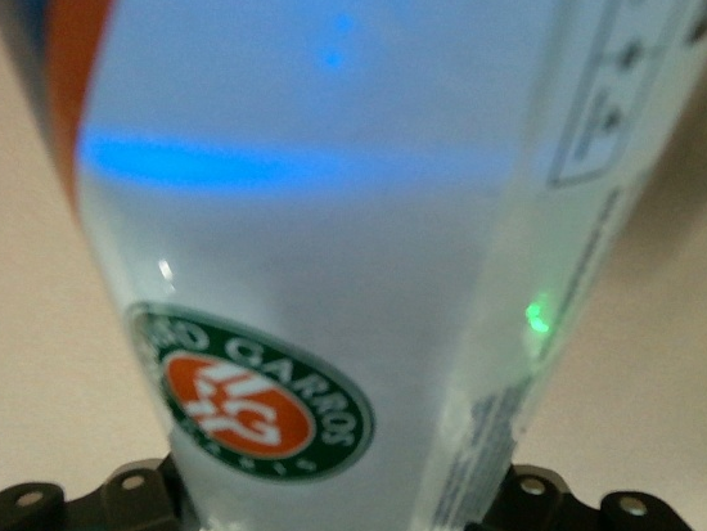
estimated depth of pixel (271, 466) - 3.5 in
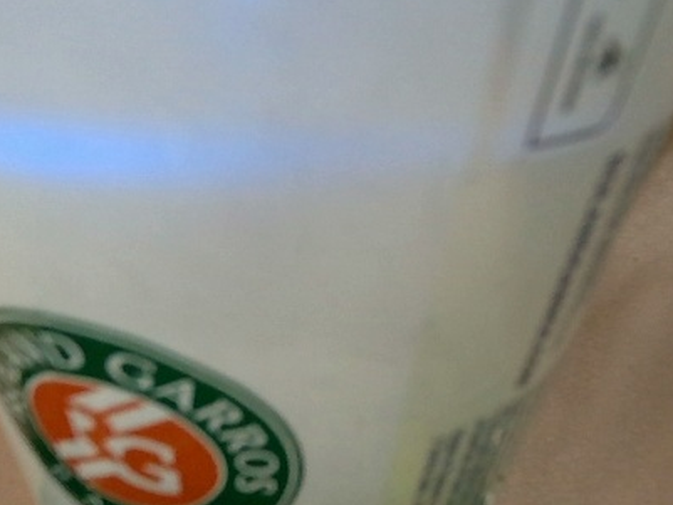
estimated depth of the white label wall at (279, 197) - 2.1 in
